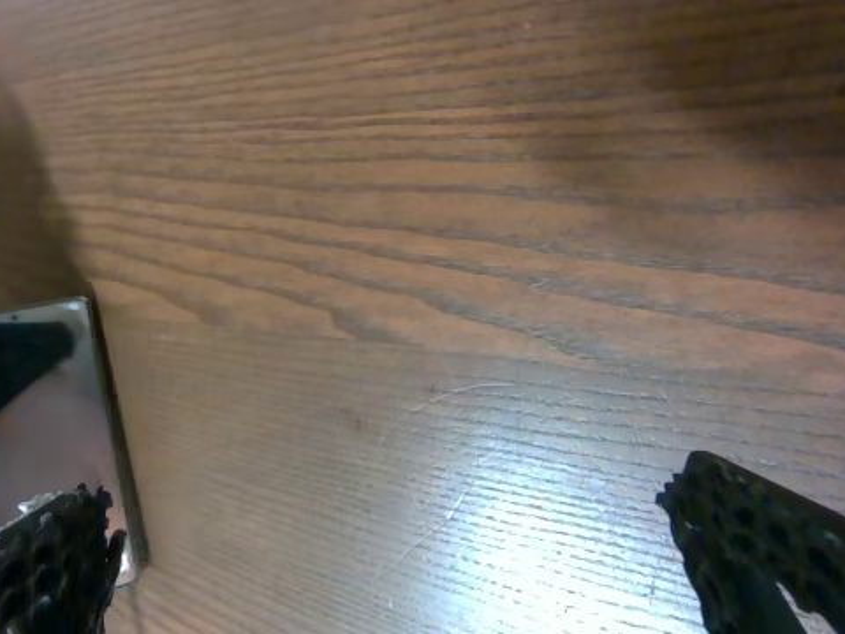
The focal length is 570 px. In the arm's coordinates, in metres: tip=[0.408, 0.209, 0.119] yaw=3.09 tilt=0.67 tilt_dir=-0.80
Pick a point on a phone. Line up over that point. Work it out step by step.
Phone: pixel (32, 432)
Where the gripper would land: (546, 414)
Offset right in the picture ≈ -0.278 m
Offset up in the picture ≈ -0.031 m
Picture right, in the arm's axes = (cos(yaw), sin(yaw)) = (cos(3.09), sin(3.09)) = (-0.999, 0.052)
Picture up, in the arm's axes = (-sin(yaw), cos(yaw)) = (-0.052, -0.999)
Move = offset right × picture right + offset up × picture up = -0.278 × (-0.999, 0.052) + (-0.031) × (-0.052, -0.999) = (0.279, 0.017) m
Target = tip + move = (0.408, 0.209) + (0.279, 0.017) = (0.687, 0.226) m
Length of the move = √(0.279² + 0.017²) = 0.280 m
Lined up already (within 0.02 m)? 0.280 ≥ 0.02, so no
